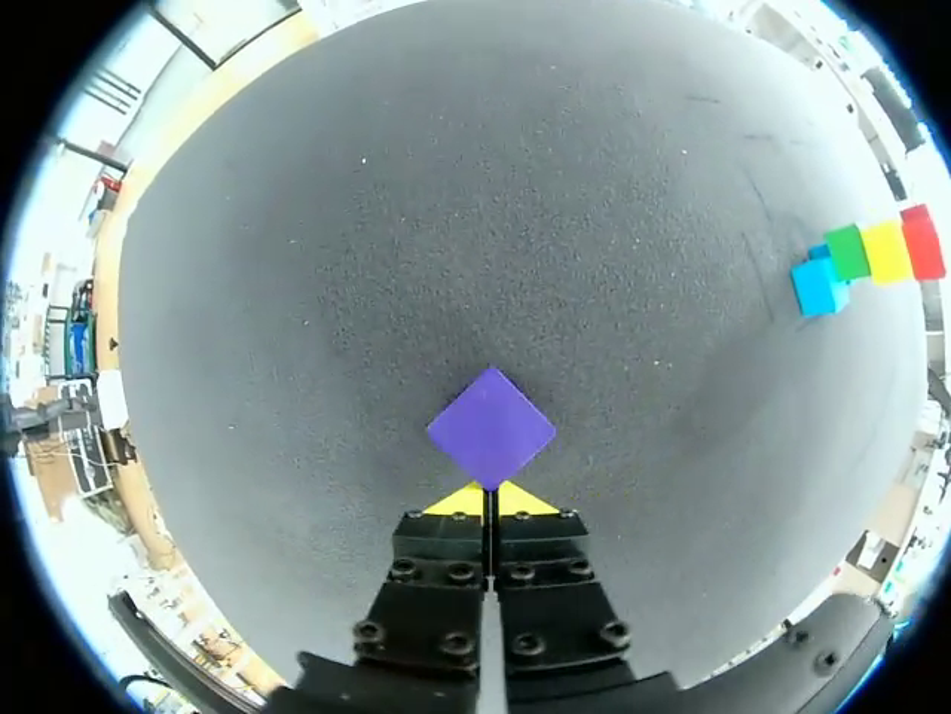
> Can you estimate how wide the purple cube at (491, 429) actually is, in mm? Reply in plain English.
Approximately 31 millimetres.
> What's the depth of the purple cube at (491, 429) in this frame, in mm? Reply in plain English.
Maybe 96 millimetres.
